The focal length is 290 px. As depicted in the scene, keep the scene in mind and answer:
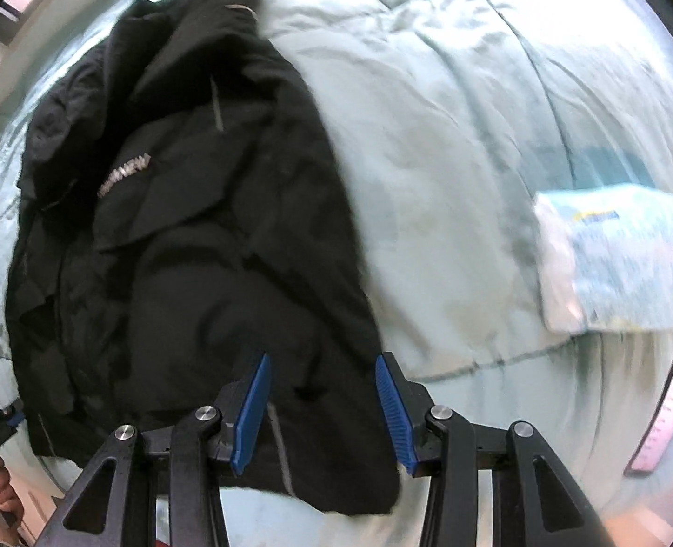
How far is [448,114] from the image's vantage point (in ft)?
0.581

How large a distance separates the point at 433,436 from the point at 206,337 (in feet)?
0.503

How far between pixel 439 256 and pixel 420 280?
19 millimetres

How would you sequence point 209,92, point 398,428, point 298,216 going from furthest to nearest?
point 209,92
point 298,216
point 398,428

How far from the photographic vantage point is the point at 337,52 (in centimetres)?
19.6

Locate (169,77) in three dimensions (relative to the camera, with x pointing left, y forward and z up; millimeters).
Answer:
(144, 176, 176)

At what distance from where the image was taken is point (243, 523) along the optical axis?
0.507 ft

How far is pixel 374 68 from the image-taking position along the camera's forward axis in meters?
0.190

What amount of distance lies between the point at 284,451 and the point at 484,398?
0.423 ft

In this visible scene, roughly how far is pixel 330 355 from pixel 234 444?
0.097 meters

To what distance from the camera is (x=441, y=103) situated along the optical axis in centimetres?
17.8

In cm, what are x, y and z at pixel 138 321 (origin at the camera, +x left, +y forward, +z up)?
(15.2, 18.0, -3.5)

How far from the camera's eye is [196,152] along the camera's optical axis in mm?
190

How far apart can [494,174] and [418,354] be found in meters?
0.129

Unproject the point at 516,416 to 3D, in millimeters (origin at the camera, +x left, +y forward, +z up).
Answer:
(-124, 148, -95)

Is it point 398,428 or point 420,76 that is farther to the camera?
point 420,76

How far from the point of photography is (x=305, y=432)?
0.482 feet

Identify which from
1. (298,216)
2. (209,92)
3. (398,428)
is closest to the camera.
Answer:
(398,428)

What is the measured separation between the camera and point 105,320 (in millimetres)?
175

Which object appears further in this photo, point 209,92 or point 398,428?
point 209,92

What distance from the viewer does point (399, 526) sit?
136mm

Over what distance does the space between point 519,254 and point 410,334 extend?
0.088m
